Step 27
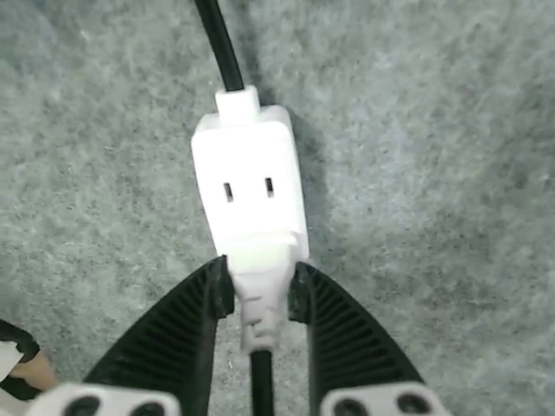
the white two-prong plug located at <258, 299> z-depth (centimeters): 11.6
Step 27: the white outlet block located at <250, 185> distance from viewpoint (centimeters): 10.2
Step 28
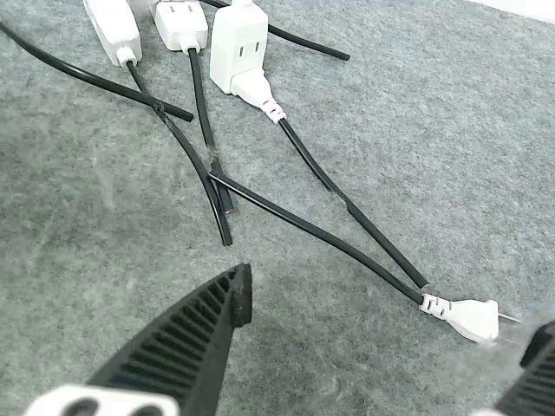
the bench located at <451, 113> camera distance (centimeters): 29.9
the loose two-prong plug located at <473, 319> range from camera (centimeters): 20.2
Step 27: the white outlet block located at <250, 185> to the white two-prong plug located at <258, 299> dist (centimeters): 3.6
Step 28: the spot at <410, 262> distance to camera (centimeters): 21.5
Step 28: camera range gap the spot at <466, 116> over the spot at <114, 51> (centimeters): 7.2
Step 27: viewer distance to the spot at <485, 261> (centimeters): 11.8
